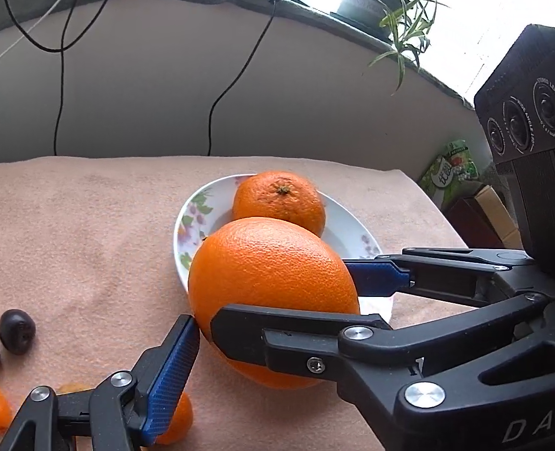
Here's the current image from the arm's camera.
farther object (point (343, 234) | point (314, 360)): Point (343, 234).
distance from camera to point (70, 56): 0.26m.
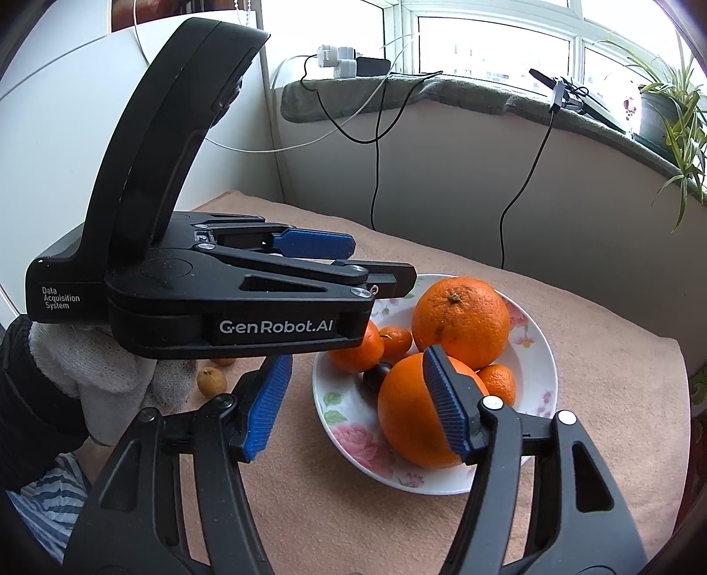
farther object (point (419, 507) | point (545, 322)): Point (545, 322).
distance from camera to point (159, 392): 0.09m.
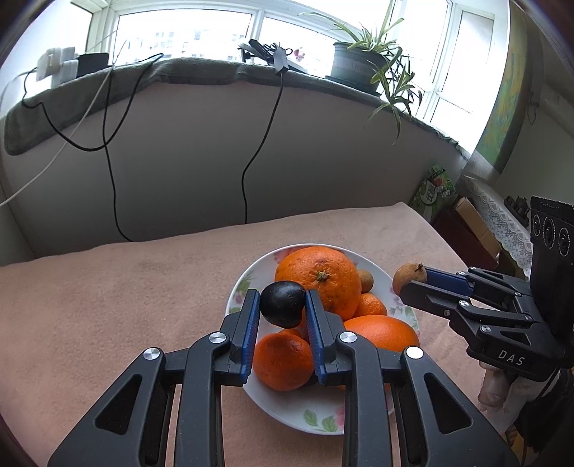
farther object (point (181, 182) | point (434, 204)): Point (434, 204).
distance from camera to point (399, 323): 0.13m.
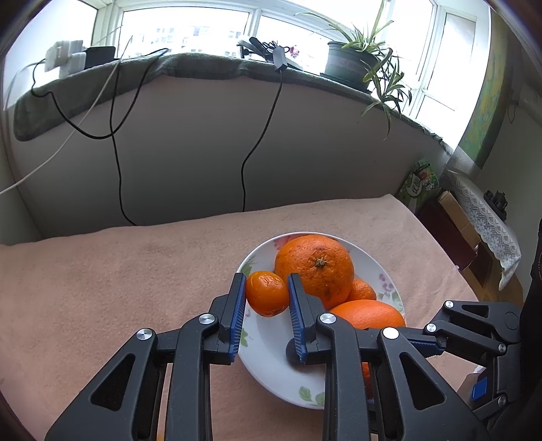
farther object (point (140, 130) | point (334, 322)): Point (140, 130).
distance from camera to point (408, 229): 0.34m.
